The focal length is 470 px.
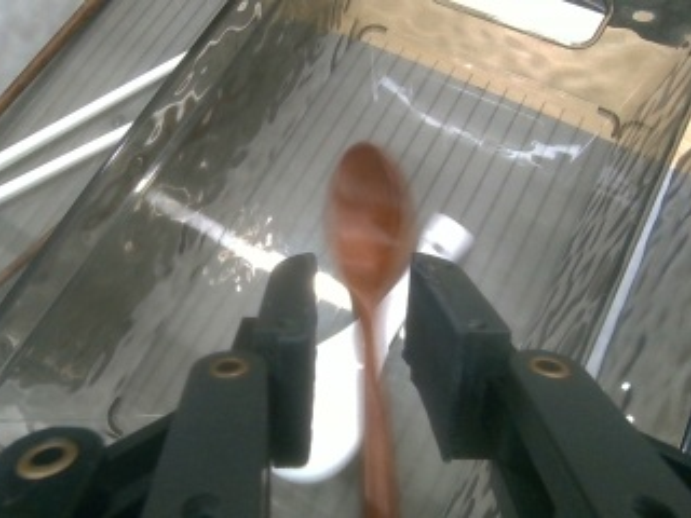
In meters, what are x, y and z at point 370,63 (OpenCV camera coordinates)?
(0.014, -0.109, 0.262)

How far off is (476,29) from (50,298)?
230mm

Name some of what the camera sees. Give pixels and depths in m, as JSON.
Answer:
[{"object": "brown wooden spoon", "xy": [368, 232], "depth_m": 0.220}]

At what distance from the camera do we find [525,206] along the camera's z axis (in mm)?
233

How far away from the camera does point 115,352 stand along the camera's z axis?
0.710ft

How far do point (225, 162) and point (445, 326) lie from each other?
16.7cm

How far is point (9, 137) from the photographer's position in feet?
0.844

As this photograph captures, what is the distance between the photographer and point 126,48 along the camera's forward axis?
27.5 centimetres

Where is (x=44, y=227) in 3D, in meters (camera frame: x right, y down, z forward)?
(-0.160, -0.017, 0.239)

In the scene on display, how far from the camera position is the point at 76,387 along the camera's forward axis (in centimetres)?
18.5

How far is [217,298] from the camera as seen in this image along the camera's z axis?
22.4 cm

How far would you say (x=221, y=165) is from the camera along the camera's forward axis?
0.218 meters

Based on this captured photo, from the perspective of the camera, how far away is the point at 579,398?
6.5cm

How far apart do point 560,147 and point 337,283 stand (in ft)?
0.434

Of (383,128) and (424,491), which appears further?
(383,128)

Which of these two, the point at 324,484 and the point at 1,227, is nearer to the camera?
the point at 324,484

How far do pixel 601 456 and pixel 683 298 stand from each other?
5.61 inches

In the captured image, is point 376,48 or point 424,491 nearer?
point 424,491
